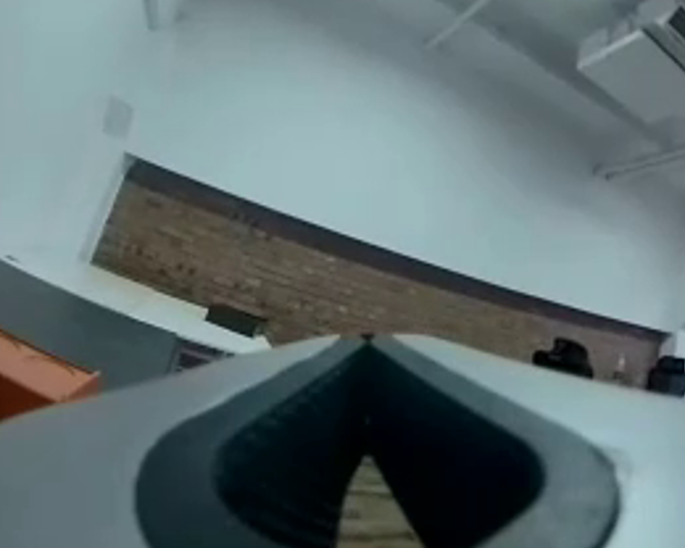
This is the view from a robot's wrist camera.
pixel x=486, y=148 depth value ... 2.74m.
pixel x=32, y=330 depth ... 0.82m.
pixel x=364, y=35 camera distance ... 2.37m.
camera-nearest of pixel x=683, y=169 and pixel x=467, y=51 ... Pixel x=467, y=51.
